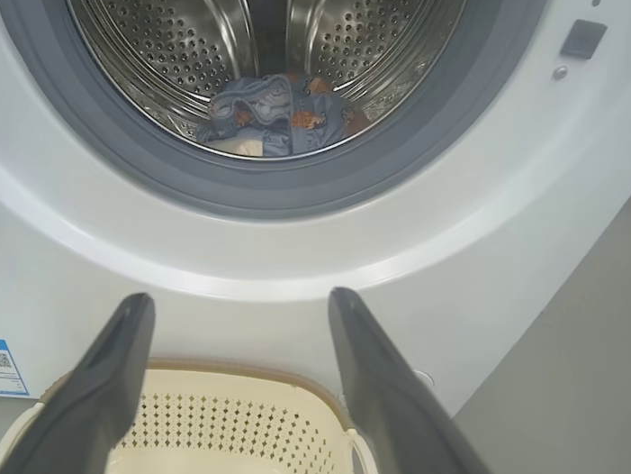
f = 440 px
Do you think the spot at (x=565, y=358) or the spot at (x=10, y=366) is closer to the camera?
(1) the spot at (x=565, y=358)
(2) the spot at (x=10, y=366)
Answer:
2
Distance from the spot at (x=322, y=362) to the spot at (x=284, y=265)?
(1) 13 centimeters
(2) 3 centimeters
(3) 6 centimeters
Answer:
1
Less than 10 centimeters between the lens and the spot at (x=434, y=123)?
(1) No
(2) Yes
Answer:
1
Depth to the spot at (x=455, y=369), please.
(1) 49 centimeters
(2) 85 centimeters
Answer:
1
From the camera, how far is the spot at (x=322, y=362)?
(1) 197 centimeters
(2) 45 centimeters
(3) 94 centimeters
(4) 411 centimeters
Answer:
2
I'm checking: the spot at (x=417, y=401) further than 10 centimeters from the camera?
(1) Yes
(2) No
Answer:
2
